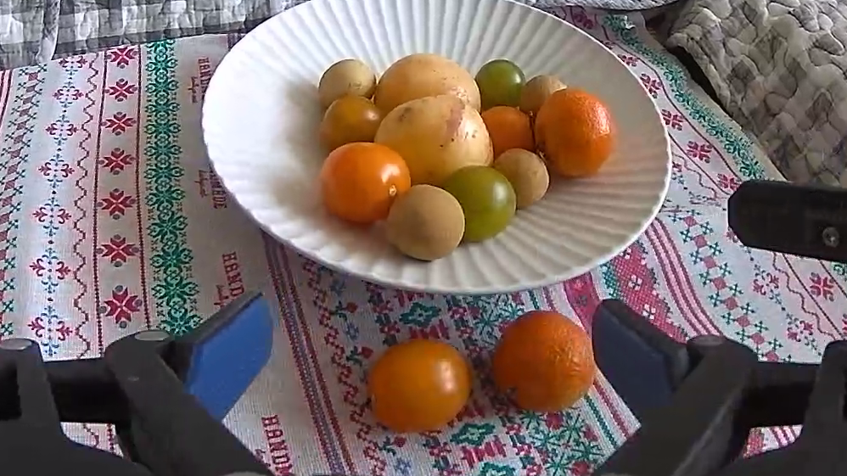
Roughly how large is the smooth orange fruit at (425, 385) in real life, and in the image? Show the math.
Physical span: about 3.5 cm
Opposite edges: (367, 385), (470, 385)
Apparent span = 470 - 367 = 103 px
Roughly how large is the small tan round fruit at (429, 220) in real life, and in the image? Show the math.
Physical span: about 2.6 cm
Opposite edges: (400, 249), (453, 197)
Apparent span = sqrt((453 - 400)^2 + (249 - 197)^2) = 74 px
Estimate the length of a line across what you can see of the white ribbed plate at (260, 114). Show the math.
Physical span: about 20.6 cm
Opposite edges: (203, 120), (669, 159)
Apparent span = sqrt((669 - 203)^2 + (159 - 120)^2) = 468 px
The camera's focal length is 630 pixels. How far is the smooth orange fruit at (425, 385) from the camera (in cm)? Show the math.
Distance from the camera = focal length * physical span / apparent span = 630 * 3.5 / 103 = 21.4 cm
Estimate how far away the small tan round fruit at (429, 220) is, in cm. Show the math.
Distance from the camera = focal length * physical span / apparent span = 630 * 2.6 / 74 = 22.1 cm
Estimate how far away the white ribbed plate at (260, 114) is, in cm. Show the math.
Distance from the camera = focal length * physical span / apparent span = 630 * 20.6 / 468 = 27.7 cm
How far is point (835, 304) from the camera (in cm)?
26.4
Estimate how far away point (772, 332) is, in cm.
25.2
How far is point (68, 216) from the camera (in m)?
0.252
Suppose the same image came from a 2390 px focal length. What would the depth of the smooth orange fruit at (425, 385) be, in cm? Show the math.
Distance from the camera = focal length * physical span / apparent span = 2390 * 3.5 / 103 = 81.2 cm
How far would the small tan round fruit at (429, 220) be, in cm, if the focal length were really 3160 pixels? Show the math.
Distance from the camera = focal length * physical span / apparent span = 3160 * 2.6 / 74 = 111.0 cm
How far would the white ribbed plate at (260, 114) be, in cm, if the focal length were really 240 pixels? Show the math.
Distance from the camera = focal length * physical span / apparent span = 240 * 20.6 / 468 = 10.6 cm
